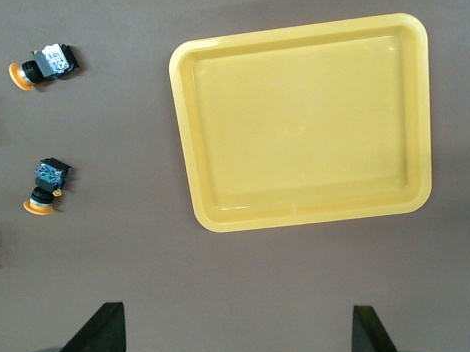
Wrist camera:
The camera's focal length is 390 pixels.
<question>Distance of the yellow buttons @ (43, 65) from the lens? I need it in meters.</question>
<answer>0.508 meters.</answer>
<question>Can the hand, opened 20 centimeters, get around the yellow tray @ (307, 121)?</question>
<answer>No.</answer>
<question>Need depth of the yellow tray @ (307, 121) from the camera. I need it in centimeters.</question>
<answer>54.0 centimeters.</answer>
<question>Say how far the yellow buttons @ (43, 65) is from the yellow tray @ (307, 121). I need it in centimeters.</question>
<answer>36.1 centimeters.</answer>
